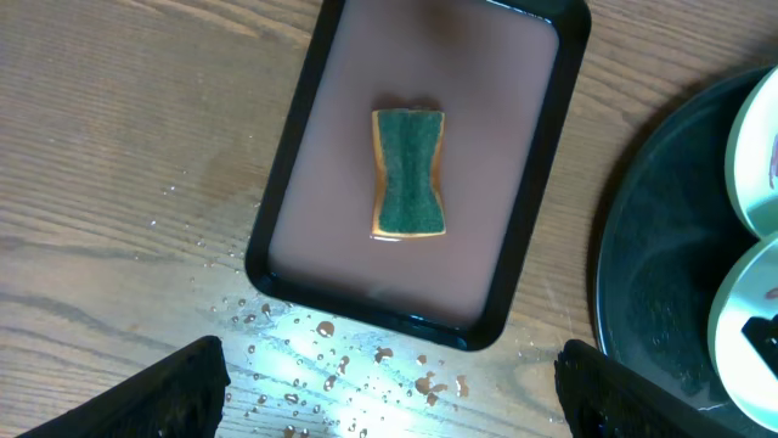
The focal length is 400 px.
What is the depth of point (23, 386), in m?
0.29
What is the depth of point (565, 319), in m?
0.33
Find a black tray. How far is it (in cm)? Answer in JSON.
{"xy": [576, 23], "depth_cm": 31.1}
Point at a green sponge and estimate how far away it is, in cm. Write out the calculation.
Location: (409, 218)
Edge pixels: (409, 110), (409, 237)
Size in the image = 237 - 110 = 127 px
True size ≈ 9.2 cm
Depth = focal length · true size / size in the image = 400 · 9.2 / 127 = 29.0 cm
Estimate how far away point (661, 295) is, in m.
0.33
